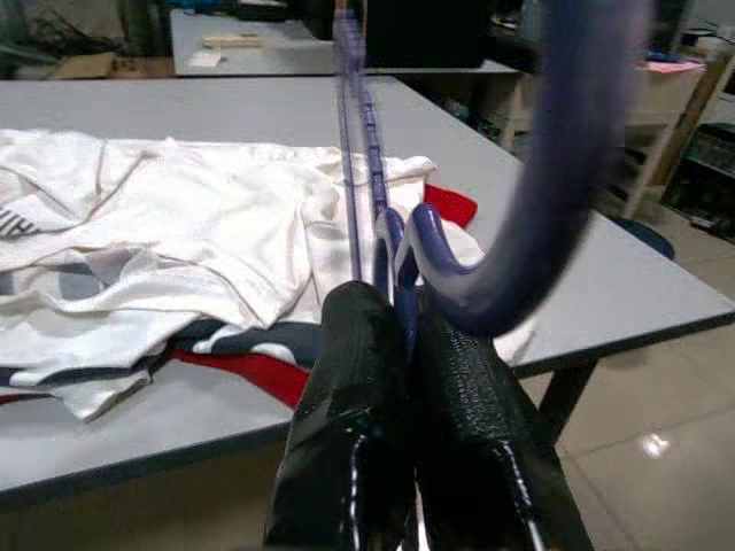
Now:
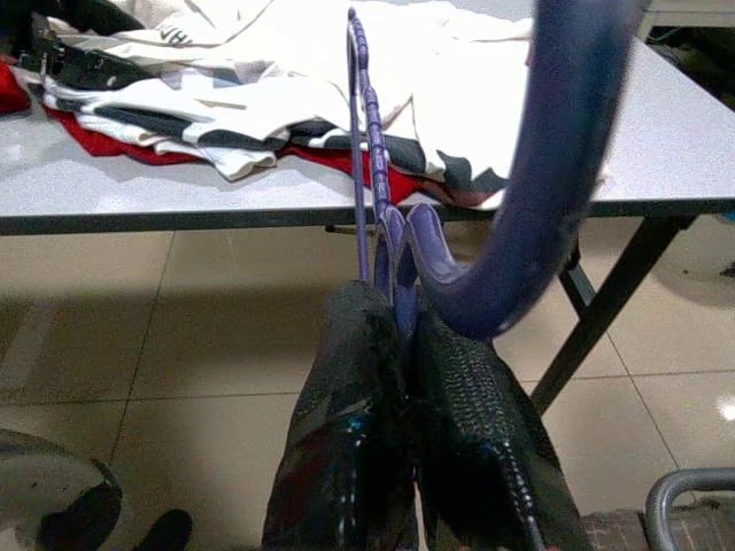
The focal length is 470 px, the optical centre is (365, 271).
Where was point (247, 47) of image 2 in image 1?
[108, 226]
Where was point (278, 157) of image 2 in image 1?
[155, 371]
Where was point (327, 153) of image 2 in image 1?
[218, 356]
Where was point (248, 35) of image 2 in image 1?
[110, 209]
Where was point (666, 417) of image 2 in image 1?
[615, 499]
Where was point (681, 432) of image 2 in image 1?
[632, 513]
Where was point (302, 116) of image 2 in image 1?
[182, 320]
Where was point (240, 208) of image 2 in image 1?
[102, 463]
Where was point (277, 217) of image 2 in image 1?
[157, 462]
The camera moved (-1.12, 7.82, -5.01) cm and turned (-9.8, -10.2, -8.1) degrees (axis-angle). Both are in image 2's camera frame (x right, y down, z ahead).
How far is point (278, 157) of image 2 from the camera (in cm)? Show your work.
In image 1: (155, 371)
Lens distortion: small
Without the rotation = (155, 371) rotated by (9.8, 10.2, 8.1) degrees = (246, 263)
Disparity in y = 263 - 157 = 106 px
Pixels from centre = 263 - 271 = -8 px
Depth = (focal length * move down - pixels from centre * move ahead) / disparity = (470 * 7.82 - (-8) * (-5.01)) / 106 = (3675.4 - 40.08) / 106 = 3635.32 / 106 = 34.3 cm
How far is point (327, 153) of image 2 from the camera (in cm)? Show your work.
In image 1: (218, 356)
Lens distortion: small
Without the rotation = (218, 356) rotated by (9.8, 10.2, 8.1) degrees = (303, 258)
Disparity in y = 258 - 153 = 105 px
Pixels from centre = 258 - 271 = -13 px
Depth = (focal length * move down - pixels from centre * move ahead) / disparity = (470 * 7.82 - (-13) * (-5.01)) / 105 = (3675.4 - 65.13) / 105 = 3610.27 / 105 = 34.4 cm
